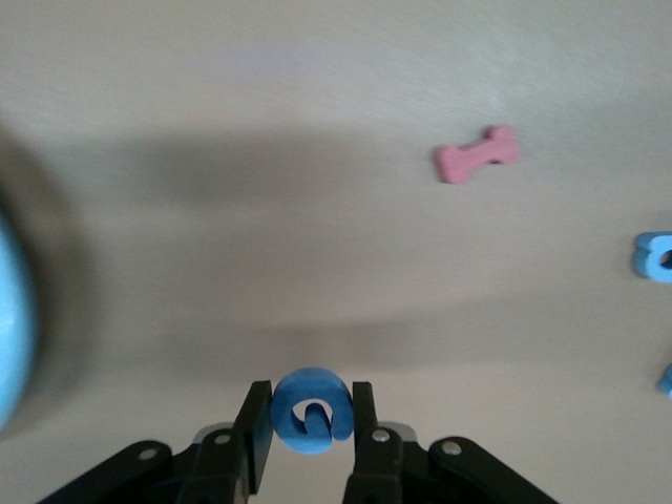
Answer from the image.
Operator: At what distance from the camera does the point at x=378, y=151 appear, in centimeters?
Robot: 17.8 centimeters.
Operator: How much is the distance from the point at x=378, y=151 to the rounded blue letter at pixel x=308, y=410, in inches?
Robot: 4.3 inches.
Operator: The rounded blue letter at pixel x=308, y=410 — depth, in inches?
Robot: 5.8 inches.
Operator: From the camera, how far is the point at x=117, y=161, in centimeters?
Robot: 17.8 centimeters.
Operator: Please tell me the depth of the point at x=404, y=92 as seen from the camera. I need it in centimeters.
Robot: 17.2 centimeters.
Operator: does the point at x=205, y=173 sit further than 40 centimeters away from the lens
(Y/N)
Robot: N.
